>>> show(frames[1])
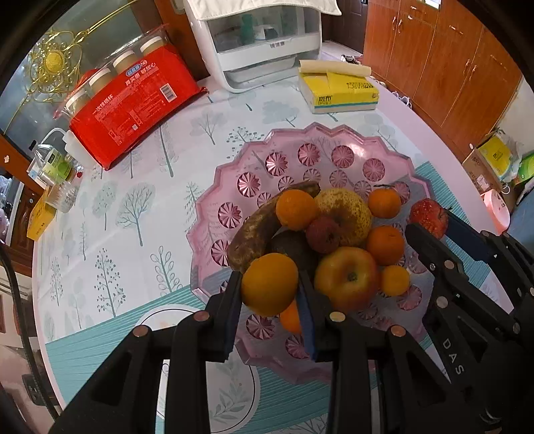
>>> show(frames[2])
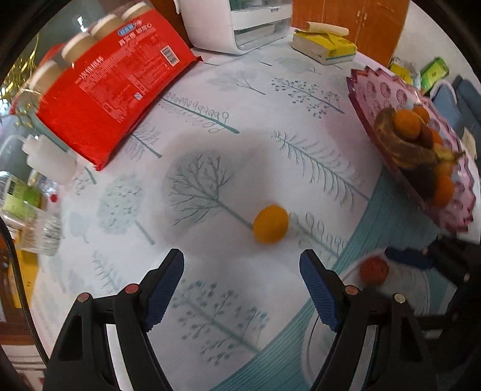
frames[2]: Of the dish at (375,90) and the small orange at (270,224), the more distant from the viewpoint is the dish.
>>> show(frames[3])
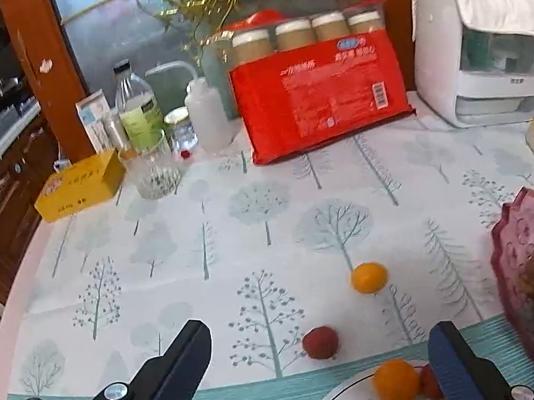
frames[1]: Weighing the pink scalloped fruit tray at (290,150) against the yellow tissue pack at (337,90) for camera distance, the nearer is the pink scalloped fruit tray.
